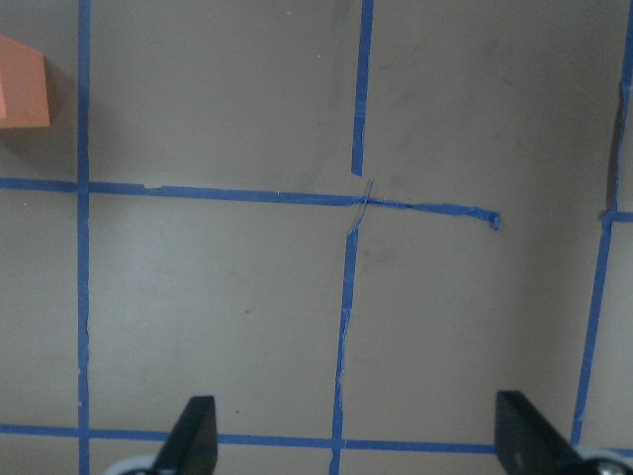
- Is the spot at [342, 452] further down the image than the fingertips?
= yes
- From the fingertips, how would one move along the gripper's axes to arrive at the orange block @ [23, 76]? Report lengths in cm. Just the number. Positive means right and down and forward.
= -24.9, -16.5, +21.9
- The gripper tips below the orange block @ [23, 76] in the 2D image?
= yes
